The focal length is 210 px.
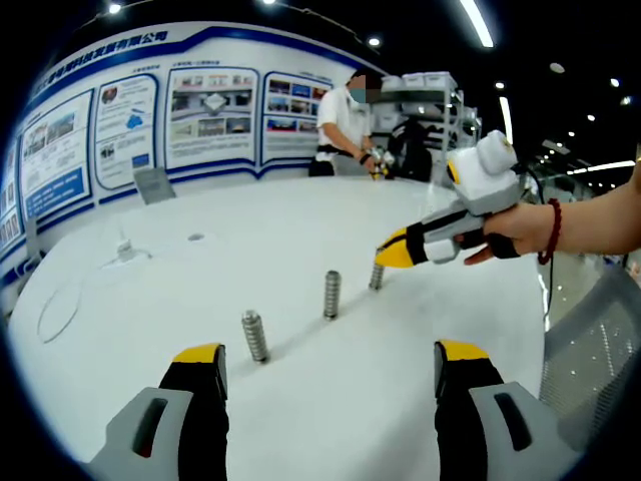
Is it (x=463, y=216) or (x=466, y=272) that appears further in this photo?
(x=466, y=272)

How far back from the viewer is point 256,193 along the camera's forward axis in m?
0.801

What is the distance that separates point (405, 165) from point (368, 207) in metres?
1.966

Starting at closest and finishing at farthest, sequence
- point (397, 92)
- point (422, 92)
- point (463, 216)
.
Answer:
point (463, 216), point (422, 92), point (397, 92)

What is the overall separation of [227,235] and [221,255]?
0.088 meters

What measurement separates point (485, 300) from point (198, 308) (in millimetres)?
398

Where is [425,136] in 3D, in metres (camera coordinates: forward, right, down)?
(1.979, 1.114, -1.227)

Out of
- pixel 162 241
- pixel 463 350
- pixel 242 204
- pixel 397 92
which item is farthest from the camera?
pixel 397 92

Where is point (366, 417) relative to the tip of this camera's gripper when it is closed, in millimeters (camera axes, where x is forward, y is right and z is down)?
(7, 27, 74)

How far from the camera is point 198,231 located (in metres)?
0.434

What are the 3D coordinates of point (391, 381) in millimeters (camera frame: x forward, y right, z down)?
(153, 57, 119)

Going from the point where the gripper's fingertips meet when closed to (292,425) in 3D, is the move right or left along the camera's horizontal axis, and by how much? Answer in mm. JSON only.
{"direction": "left", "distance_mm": 28}

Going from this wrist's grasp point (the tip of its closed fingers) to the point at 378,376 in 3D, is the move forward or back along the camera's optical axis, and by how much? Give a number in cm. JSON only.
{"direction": "forward", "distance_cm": 4.3}

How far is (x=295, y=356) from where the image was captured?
0.584ft

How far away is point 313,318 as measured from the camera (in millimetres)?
227

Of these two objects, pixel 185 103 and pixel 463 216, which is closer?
pixel 463 216

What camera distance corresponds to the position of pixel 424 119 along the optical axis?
2.878m

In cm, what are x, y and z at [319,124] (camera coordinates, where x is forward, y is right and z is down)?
(127.6, -4.3, -82.1)

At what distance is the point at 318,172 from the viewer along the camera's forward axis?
5.011 feet

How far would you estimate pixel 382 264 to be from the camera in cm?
24.1

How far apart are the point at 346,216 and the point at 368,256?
223 millimetres

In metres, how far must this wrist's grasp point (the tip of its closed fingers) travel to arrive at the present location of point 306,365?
0.076

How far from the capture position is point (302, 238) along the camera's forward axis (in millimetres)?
421

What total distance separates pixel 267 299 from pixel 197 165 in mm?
2045

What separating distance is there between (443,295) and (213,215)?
581 mm

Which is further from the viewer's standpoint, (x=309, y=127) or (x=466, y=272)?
(x=309, y=127)

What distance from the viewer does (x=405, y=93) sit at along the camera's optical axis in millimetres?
1911
